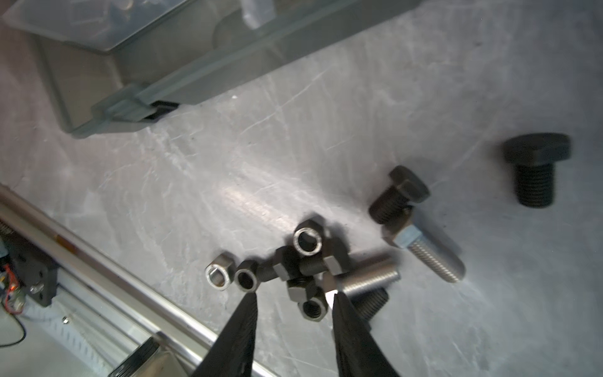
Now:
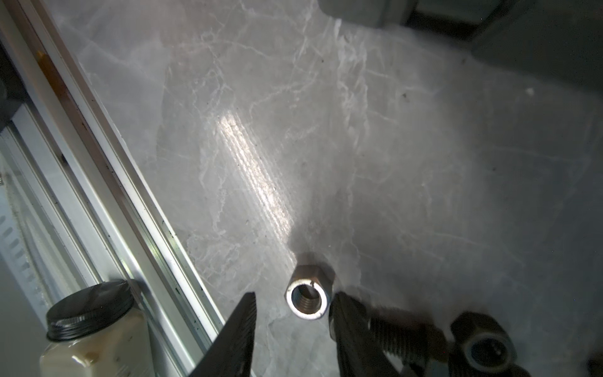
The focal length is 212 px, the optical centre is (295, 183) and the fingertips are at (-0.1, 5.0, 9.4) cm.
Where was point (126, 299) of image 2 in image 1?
[151, 345]
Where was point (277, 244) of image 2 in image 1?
[197, 256]
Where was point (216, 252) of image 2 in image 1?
[176, 284]
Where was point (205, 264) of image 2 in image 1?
[176, 295]
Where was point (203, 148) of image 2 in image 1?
[137, 230]
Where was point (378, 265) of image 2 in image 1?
[245, 232]
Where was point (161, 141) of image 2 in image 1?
[119, 241]
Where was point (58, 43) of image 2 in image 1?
[59, 225]
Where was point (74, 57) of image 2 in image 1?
[66, 226]
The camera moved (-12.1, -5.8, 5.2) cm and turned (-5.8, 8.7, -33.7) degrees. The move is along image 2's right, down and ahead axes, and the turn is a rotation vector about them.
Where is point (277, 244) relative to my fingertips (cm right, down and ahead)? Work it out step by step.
In image 1: (197, 256)
Lens distortion: small
Corrected for the turn = (197, 256) rotated by (5.8, -8.7, 33.7) degrees = (137, 159)
Shift in x = 137 - 277 = -140 px
Pixels from centre = 137 - 295 = -158 px
Depth = (focal length × move right - pixels from centre × move ahead) / shift = (212 × (-12.1) - (-158) × 5.2) / (-140) = (-2565.2 - (-821.6)) / (-140) = -1743.6 / (-140) = 12.5 cm
Right of the camera ≈ -1.1 cm
Down from the camera ≈ 3.4 cm
Offset = (right, down, depth) - fingertips = (-1.1, 3.4, 12.5) - (-0.1, 5.0, 9.4) = (-1.0, -1.6, 3.1) cm
Would the fingertips close on that exact spot? no
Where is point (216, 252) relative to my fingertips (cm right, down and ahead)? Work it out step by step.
In image 1: (176, 284)
Lens distortion: small
Corrected for the turn = (176, 284) rotated by (5.8, -8.7, 33.7) degrees = (100, 171)
Shift in x = 100 - 216 = -116 px
Pixels from centre = 100 - 295 = -195 px
Depth = (focal length × move right - pixels from centre × move ahead) / shift = (212 × (-12.1) - (-195) × 5.2) / (-116) = (-2565.2 - (-1014)) / (-116) = -1551.2 / (-116) = 13.4 cm
Right of the camera ≈ -5.0 cm
Down from the camera ≈ 4.1 cm
Offset = (right, down, depth) - fingertips = (-5.0, 4.1, 13.4) - (-0.1, 5.0, 9.4) = (-4.9, -0.9, 4.0) cm
Would the fingertips close on that exact spot? no
